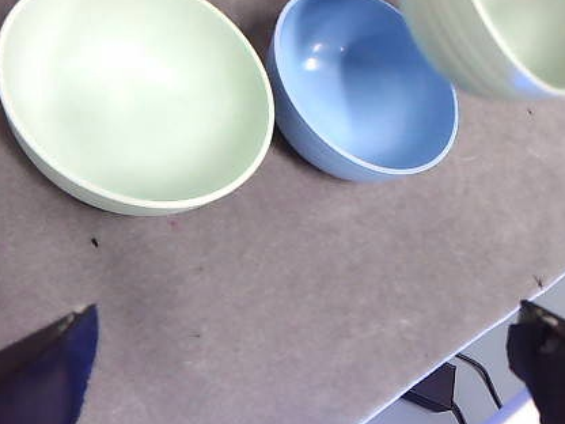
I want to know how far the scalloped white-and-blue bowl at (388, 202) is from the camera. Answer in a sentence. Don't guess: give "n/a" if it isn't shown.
n/a
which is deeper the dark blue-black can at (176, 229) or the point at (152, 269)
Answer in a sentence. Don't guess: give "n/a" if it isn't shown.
n/a
Point to a blue bowl, then give the depth in centimeters. Don't guess: give "n/a" if it isn't shown.
(366, 82), 43.8 cm
